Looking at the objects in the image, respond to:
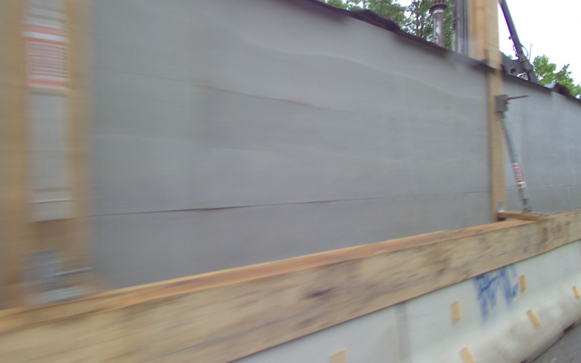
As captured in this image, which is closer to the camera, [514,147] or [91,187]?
[91,187]

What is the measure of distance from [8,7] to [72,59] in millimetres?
274

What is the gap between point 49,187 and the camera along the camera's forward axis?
1.64 m

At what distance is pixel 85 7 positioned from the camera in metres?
1.72

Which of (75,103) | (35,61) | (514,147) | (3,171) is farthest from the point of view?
(514,147)

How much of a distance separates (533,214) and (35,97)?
5.12 metres

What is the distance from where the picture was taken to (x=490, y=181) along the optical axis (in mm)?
4123

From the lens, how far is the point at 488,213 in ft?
13.3

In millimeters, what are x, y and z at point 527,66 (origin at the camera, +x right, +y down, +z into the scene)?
(8933, -4200, 14934)

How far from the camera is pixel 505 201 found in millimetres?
4227

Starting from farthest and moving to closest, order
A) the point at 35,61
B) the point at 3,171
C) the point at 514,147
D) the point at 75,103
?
the point at 514,147, the point at 75,103, the point at 35,61, the point at 3,171

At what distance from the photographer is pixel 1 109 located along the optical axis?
61.1 inches

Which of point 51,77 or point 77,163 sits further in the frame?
point 77,163

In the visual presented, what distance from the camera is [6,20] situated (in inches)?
61.0

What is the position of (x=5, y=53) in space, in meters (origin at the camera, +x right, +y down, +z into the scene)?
(-1.08, -0.47, 1.53)

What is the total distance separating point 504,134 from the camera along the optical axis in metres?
4.27

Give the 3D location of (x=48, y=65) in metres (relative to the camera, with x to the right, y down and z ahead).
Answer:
(-0.90, -0.42, 1.51)

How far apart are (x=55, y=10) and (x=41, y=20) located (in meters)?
0.17

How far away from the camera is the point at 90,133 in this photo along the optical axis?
5.73 ft

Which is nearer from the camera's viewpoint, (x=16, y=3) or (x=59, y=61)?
(x=16, y=3)

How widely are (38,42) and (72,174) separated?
0.53 m

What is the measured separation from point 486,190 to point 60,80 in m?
3.79

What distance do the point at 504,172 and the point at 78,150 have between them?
408 cm
